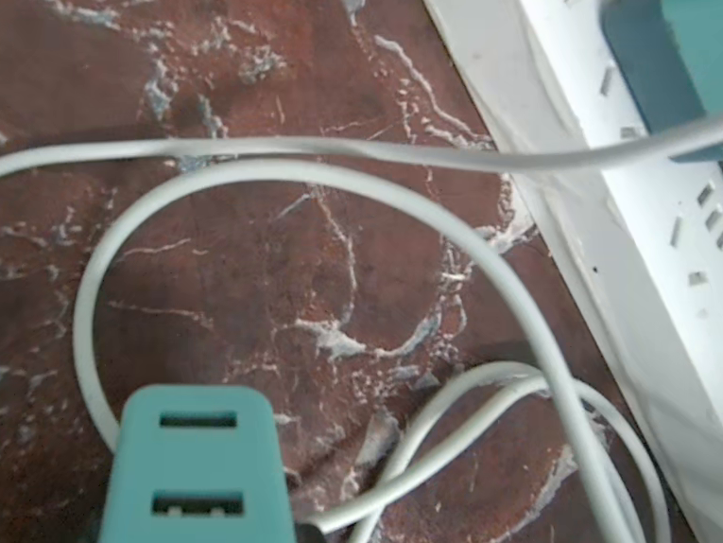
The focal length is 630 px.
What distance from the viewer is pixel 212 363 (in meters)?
0.132

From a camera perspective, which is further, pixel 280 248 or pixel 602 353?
pixel 602 353

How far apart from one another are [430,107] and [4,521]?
12.9 cm

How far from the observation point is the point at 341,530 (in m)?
0.155

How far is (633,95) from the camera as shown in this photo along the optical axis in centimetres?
16.9

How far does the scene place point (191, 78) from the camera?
126 mm

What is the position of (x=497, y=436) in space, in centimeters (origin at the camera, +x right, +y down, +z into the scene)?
(3.2, 3.8, 18.4)

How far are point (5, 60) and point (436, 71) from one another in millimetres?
106

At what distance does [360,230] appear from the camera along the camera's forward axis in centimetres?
15.4

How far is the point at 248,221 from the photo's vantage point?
136mm

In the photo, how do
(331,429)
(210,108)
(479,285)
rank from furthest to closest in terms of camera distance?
(479,285) > (331,429) > (210,108)

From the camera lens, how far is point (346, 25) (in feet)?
0.491

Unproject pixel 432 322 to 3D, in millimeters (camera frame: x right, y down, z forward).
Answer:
(15, 11, 169)

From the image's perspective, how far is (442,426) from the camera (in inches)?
6.74

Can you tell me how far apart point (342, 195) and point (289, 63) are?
0.102ft

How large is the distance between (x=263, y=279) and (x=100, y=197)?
0.040m

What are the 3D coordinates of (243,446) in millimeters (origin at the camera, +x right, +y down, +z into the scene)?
(-19, 25, 99)

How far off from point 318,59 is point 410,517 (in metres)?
0.104

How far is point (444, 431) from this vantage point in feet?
0.563

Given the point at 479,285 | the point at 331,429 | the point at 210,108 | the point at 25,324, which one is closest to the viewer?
the point at 25,324

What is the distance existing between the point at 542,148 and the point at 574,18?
30 millimetres

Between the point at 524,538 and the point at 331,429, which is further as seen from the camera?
the point at 524,538

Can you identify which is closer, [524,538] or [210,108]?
[210,108]
